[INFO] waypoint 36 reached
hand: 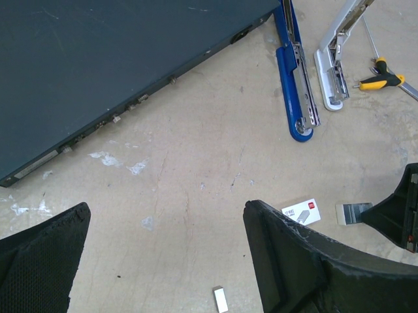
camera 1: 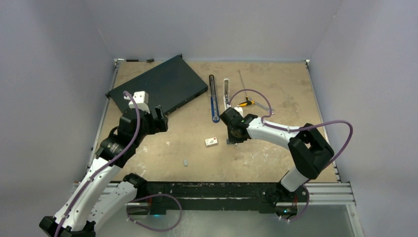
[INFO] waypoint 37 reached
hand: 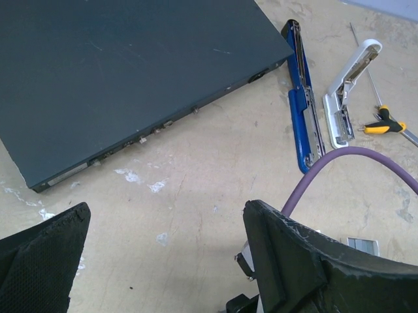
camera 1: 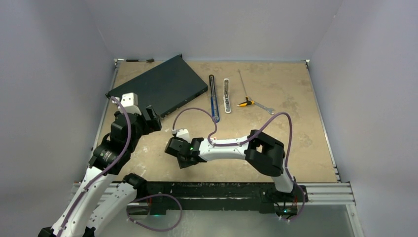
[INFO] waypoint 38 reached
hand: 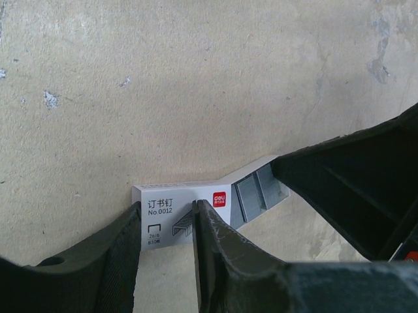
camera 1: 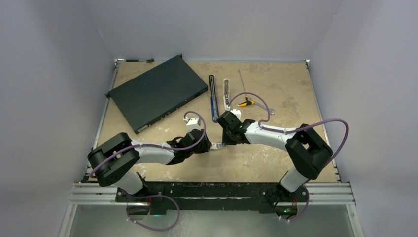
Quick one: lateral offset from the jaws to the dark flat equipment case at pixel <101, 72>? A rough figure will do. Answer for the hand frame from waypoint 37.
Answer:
Left 10 cm
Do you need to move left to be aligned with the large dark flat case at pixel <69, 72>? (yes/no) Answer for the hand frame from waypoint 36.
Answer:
Yes
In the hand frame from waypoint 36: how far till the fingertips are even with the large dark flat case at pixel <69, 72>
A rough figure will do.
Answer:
Around 20 cm
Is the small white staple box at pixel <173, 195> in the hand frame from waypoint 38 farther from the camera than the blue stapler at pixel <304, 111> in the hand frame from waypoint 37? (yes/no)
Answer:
No
